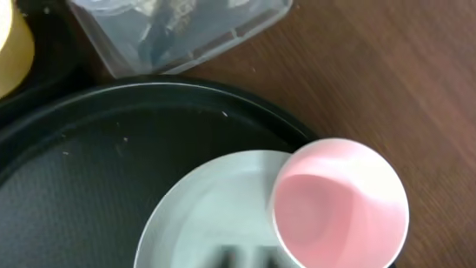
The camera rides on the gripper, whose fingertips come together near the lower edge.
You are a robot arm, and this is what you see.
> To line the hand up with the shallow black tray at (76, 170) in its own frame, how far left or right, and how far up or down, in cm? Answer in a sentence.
The alignment correction needed for the shallow black tray at (76, 170) in the gripper's frame is 14.1 cm left and 3.6 cm down.
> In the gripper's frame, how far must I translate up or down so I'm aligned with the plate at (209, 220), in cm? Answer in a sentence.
The up/down move of the end effector in its own frame that lines it up with the plate at (209, 220) is 7.1 cm down.
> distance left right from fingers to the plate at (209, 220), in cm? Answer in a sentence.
The off-center distance of the plate at (209, 220) from the gripper centerline is 3.0 cm left.
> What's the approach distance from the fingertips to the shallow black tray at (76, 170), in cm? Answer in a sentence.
The remaining forward travel before the fingers are even with the shallow black tray at (76, 170) is 13.2 cm.
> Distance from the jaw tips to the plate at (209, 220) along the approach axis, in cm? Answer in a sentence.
The forward offset of the plate at (209, 220) from the gripper's fingertips along the gripper's axis is 11.3 cm.
